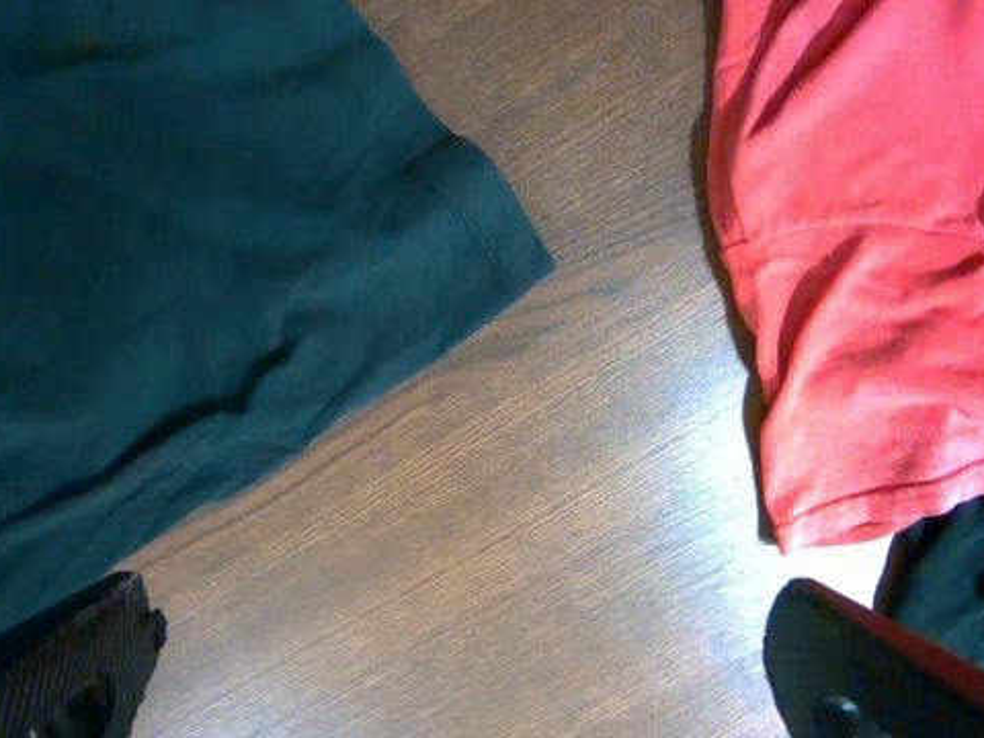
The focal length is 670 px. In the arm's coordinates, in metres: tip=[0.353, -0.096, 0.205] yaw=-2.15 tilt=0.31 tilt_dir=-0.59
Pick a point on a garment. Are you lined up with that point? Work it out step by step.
Garment: at (167, 234)
Where the gripper would land: (459, 388)
Error right in the picture ≈ -0.131 m
Error up in the picture ≈ 0.069 m
Picture right, in the arm's axes = (cos(yaw), sin(yaw)) = (cos(-2.15), sin(-2.15)) = (-0.547, -0.837)
Picture up, in the arm's axes = (-sin(yaw), cos(yaw)) = (0.837, -0.547)
Move = error right × picture right + error up × picture up = -0.131 × (-0.547, -0.837) + 0.069 × (0.837, -0.547) = (0.129, 0.072) m
Goal = tip + move = (0.353, -0.096) + (0.129, 0.072) = (0.482, -0.024) m
Length of the move = √(0.129² + 0.072²) = 0.148 m
Lined up (within 0.02 m)? 0.148 ≥ 0.02, so no
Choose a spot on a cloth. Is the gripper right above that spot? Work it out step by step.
Cloth: at (913, 165)
Where the gripper would land: (459, 388)
Error right in the picture ≈ 0.193 m
Error up in the picture ≈ 0.099 m
Picture right, in the arm's axes = (cos(yaw), sin(yaw)) = (cos(-2.15), sin(-2.15)) = (-0.547, -0.837)
Picture up, in the arm's axes = (-sin(yaw), cos(yaw)) = (0.837, -0.547)
Move = error right × picture right + error up × picture up = 0.193 × (-0.547, -0.837) + 0.099 × (0.837, -0.547) = (-0.023, -0.216) m
Goal = tip + move = (0.353, -0.096) + (-0.023, -0.216) = (0.330, -0.312) m
Length of the move = √((-0.023)² + (-0.216)²) = 0.217 m
Lined up (within 0.02 m)? 0.217 ≥ 0.02, so no
